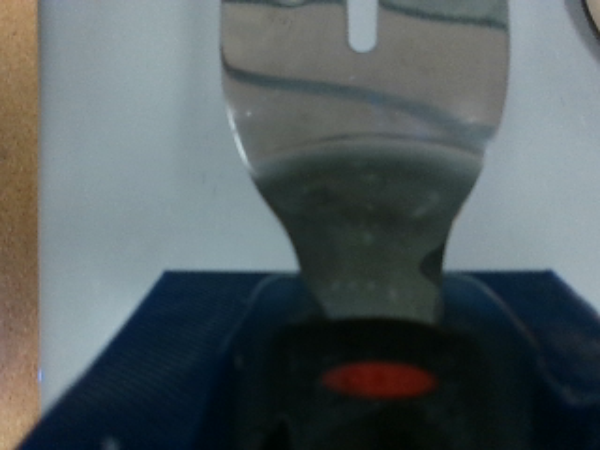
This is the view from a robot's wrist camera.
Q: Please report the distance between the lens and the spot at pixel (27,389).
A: I'd say 410 mm.
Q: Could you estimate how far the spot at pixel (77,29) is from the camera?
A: I'd say 202 mm.
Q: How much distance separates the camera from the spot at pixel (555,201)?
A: Looks like 183 mm.
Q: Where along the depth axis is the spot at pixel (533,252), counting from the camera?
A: I'd say 180 mm.
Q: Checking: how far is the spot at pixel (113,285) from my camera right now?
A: Estimated at 178 mm.
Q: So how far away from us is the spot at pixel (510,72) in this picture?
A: Looks like 195 mm.
